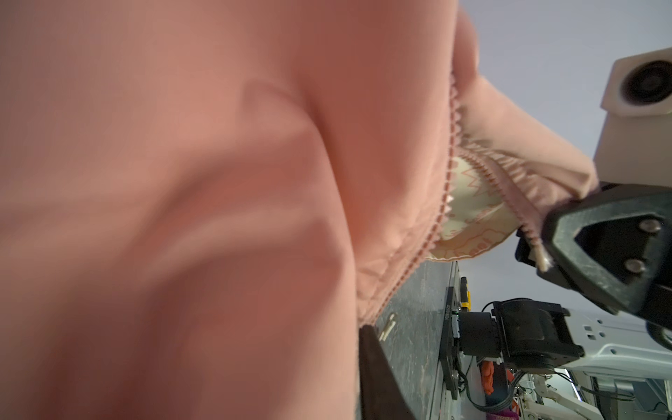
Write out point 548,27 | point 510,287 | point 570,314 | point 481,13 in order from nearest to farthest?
point 570,314, point 548,27, point 481,13, point 510,287

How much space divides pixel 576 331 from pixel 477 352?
12.8 cm

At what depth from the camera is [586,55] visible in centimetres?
49.9

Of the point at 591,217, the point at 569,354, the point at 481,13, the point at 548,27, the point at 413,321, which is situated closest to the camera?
the point at 591,217

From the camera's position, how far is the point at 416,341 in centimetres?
23.9

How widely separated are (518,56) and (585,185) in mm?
620

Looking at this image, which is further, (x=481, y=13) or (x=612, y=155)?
(x=481, y=13)

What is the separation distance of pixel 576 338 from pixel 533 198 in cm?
33.3

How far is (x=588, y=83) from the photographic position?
504 mm

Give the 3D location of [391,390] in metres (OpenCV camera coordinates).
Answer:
(0.013, 0.045, 0.062)

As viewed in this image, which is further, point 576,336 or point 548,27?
point 548,27

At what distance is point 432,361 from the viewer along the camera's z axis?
0.911 ft

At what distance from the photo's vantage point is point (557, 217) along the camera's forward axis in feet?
0.34

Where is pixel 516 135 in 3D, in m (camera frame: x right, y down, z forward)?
(0.066, -0.025, 0.088)

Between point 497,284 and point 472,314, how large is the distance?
0.34 m

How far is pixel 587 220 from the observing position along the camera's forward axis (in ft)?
0.36

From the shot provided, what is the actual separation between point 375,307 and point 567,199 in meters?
0.10

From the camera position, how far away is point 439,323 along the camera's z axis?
0.34 metres

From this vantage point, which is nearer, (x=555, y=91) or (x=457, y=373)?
(x=457, y=373)

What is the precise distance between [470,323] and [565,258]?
322 millimetres

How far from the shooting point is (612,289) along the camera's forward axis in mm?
117

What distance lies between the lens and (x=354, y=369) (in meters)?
0.07

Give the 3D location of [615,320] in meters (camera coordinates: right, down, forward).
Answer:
(0.368, 0.142, 0.314)
